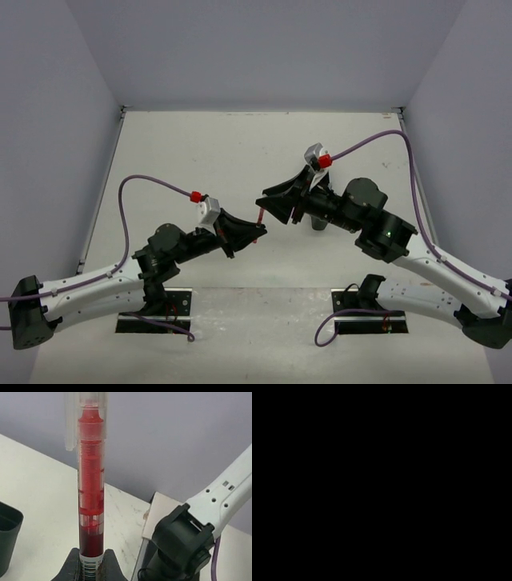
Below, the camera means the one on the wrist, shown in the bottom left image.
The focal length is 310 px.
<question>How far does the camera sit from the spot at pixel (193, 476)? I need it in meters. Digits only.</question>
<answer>0.747</answer>
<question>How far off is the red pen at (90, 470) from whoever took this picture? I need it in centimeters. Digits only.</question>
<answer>10.8</answer>
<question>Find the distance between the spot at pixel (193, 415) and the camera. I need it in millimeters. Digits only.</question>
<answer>691</answer>
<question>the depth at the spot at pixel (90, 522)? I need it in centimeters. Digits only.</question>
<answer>11.4</answer>
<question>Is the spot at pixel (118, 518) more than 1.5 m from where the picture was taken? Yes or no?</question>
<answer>no</answer>
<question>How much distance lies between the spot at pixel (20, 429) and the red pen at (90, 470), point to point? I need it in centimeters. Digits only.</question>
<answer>73.9</answer>
